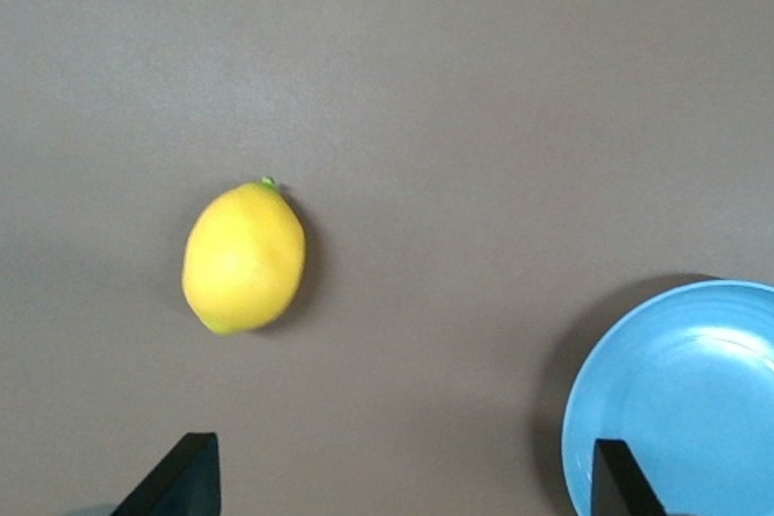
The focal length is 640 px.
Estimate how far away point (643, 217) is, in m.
0.406
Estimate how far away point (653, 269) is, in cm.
40.7
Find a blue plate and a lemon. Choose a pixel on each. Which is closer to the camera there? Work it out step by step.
Blue plate: pixel (742, 398), depth ≈ 40.3 cm
Lemon: pixel (247, 243), depth ≈ 35.8 cm
Depths: 35.8 < 40.3
Closer to the camera: lemon
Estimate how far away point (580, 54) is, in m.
0.402
